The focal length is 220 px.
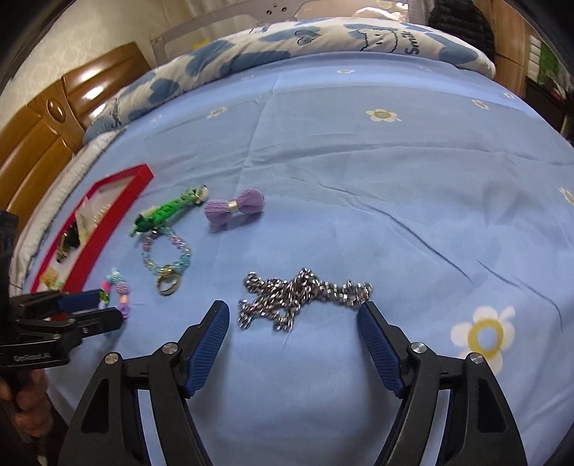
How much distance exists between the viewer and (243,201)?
0.552 feet

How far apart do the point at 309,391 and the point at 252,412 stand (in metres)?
0.034

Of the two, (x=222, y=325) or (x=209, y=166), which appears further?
(x=209, y=166)

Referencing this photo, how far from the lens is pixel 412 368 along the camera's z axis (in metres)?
0.064

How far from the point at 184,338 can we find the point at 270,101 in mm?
409

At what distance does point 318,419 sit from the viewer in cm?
8.6

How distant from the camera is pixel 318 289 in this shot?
13.2 cm

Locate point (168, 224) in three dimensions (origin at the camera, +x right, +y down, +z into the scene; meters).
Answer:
(-0.128, -0.022, 0.203)

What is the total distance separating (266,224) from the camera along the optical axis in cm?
17.5

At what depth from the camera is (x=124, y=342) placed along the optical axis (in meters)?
0.130

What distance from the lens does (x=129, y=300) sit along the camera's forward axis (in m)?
0.156

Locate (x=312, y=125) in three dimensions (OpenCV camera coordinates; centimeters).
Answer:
(2.8, -16.0, 26.2)

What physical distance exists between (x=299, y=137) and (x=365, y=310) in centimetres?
22.3

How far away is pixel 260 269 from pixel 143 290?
111 mm

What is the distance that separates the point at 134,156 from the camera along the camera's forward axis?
0.379 metres

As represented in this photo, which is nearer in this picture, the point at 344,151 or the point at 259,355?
the point at 259,355
